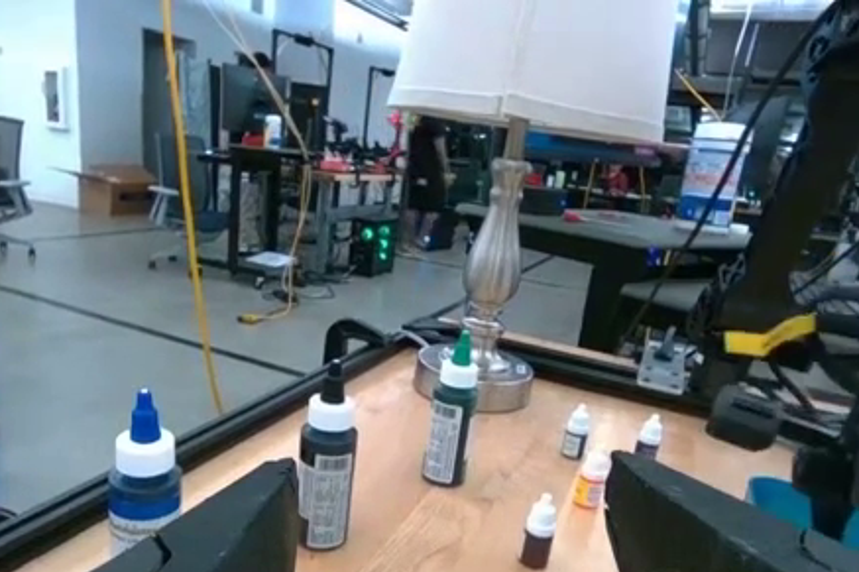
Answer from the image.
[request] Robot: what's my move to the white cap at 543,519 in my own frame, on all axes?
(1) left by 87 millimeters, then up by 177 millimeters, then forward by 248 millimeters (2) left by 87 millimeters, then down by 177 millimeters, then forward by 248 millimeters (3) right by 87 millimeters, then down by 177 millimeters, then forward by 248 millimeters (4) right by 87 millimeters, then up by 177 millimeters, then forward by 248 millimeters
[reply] 3
